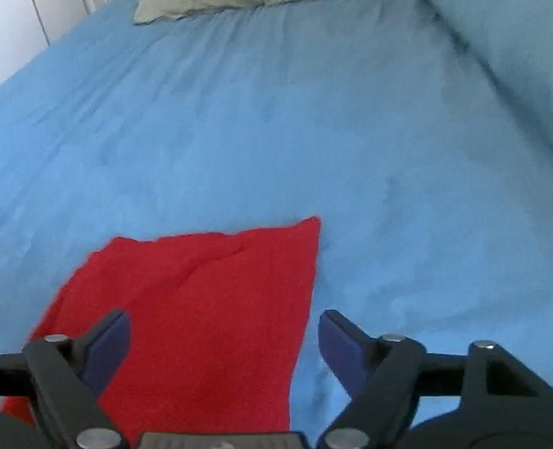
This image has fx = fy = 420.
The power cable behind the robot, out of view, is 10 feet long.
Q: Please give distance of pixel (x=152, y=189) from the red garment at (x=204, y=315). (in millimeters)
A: Somewhere around 230 mm.
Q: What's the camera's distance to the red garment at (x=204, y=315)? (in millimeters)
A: The camera is 321 mm from the red garment at (x=204, y=315).
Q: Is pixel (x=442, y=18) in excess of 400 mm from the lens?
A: yes
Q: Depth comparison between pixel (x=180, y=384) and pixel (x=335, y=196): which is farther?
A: It's pixel (x=335, y=196).
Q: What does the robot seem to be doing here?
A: It looks like it's handling a piece of cloth, maybe to fold it or pick it up.
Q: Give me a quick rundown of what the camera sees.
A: A red piece of cloth is lying on a blue fabric surface, close to the dark gripper jaws at the bottom of the frame. There's a bit of pale beige fabric at the top edge and something white in the upper left corner.
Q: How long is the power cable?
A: The power cable is 10 feet long.
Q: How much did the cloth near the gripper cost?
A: Can't tell from a photo.
